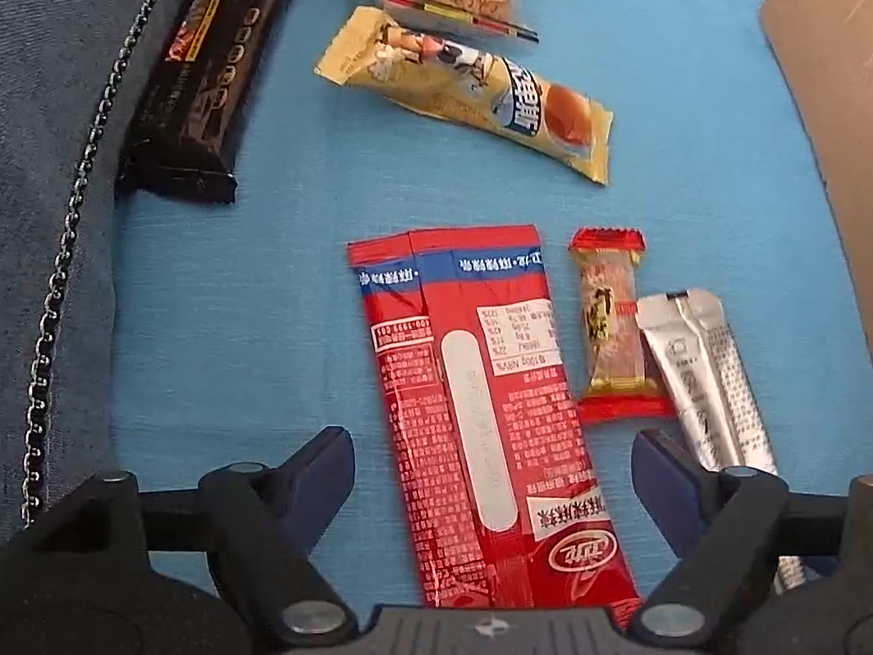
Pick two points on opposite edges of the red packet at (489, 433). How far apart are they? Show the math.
Physical size ≈ 5.4 cm
Edge pixels: (396, 454), (575, 414)
Size in the image = √((575 - 396)² + (454 - 414)²) = 183 px
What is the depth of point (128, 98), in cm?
18.2
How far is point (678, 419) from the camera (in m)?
0.194
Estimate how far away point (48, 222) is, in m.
0.128
